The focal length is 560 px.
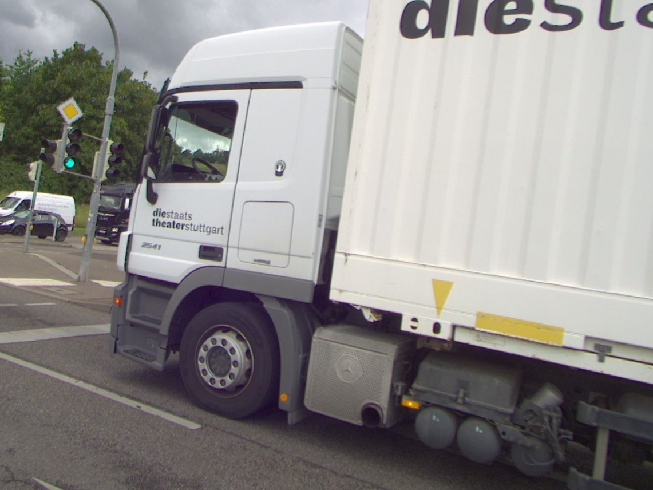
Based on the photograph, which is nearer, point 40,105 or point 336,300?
point 336,300

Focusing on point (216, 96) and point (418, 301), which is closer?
point (418, 301)

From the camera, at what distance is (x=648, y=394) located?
425 cm

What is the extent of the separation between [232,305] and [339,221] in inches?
65.5

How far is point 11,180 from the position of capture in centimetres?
4830

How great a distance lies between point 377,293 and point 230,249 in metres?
1.31

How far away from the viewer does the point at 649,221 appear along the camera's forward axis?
3.60 metres

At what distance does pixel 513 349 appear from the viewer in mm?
3882

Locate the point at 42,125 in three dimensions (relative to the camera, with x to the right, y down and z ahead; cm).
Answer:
(-2765, -1126, 5156)

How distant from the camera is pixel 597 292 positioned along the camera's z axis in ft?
12.1

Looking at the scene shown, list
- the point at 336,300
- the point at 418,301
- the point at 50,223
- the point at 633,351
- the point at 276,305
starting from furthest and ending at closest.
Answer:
1. the point at 50,223
2. the point at 276,305
3. the point at 336,300
4. the point at 418,301
5. the point at 633,351

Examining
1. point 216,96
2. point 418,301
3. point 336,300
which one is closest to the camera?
point 418,301

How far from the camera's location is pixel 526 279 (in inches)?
151

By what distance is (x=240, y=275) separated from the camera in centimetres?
463

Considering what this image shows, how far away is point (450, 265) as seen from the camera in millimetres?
4005

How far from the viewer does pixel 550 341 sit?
3.75 m

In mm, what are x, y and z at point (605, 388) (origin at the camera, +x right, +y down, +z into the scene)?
(1940, 971, 4348)

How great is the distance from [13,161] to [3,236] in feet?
108

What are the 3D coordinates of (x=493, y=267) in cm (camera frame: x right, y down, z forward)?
(107, 14, 392)

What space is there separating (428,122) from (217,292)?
2.11 metres

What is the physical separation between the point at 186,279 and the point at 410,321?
1930mm

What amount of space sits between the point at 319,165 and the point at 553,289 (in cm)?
182

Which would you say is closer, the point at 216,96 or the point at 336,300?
the point at 336,300
